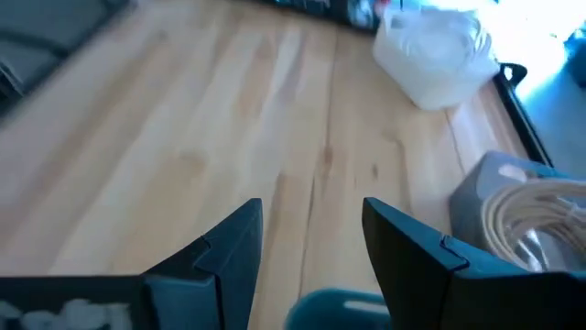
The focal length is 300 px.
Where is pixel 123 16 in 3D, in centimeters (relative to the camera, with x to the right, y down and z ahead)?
(-28.2, -24.7, 49.7)

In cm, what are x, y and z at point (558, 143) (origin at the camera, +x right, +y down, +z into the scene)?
(180.6, -14.5, 200.9)

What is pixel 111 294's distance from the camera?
3.5cm

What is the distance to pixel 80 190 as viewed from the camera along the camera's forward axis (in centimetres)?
30.7

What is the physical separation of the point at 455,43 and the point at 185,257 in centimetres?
57.9

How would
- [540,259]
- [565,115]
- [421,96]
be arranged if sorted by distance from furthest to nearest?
1. [565,115]
2. [421,96]
3. [540,259]

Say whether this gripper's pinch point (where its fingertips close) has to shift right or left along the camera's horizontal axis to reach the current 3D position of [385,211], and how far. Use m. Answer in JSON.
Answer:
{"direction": "right", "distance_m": 0.020}

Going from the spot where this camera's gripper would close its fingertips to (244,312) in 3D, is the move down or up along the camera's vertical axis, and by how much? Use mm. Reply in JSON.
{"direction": "down", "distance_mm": 21}

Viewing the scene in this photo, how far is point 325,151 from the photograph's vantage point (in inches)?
16.23

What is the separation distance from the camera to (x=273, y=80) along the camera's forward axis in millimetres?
481

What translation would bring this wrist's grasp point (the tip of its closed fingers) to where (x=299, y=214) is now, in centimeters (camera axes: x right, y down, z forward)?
(-0.1, 3.8, 23.6)

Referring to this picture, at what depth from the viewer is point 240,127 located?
40.6 cm

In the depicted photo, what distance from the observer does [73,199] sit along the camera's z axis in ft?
0.984

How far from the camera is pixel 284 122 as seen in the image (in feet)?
1.408

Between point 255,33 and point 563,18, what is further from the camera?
point 563,18

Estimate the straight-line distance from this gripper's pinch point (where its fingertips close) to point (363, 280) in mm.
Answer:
237

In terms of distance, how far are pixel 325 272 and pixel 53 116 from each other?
36.3 cm

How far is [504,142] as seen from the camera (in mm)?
512

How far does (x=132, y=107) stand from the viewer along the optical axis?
0.387 m

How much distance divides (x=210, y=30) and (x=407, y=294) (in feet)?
1.805

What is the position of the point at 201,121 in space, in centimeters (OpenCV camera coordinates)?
(-11.9, -5.8, 39.8)

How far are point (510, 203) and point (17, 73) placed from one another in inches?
23.82

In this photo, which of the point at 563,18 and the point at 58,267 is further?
the point at 563,18

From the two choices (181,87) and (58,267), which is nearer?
(58,267)

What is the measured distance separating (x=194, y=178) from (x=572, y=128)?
2.827 m

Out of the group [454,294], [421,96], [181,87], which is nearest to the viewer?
[454,294]

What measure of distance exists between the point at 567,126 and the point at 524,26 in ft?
5.397
